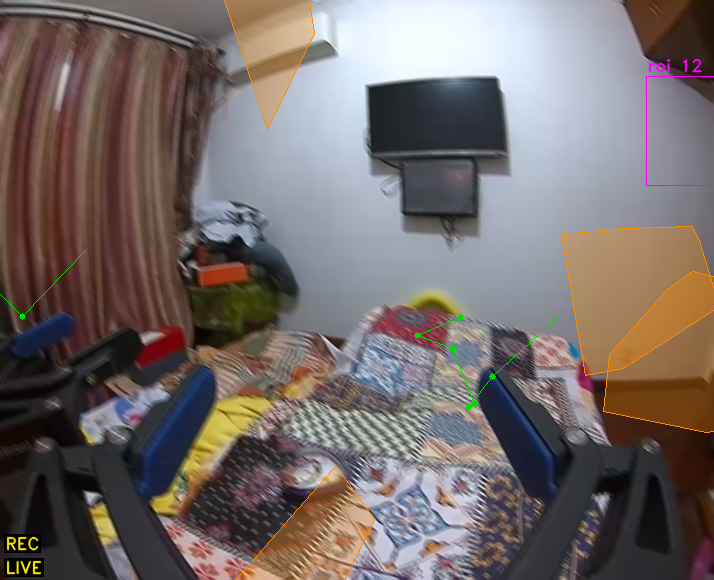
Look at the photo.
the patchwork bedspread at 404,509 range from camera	37 cm
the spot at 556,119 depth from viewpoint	120 cm
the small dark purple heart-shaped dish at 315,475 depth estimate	42 cm
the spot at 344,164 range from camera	171 cm
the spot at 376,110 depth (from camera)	151 cm
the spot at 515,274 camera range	150 cm
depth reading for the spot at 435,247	164 cm
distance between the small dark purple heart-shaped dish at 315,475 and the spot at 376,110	167 cm
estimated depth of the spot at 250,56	162 cm
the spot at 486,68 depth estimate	126 cm
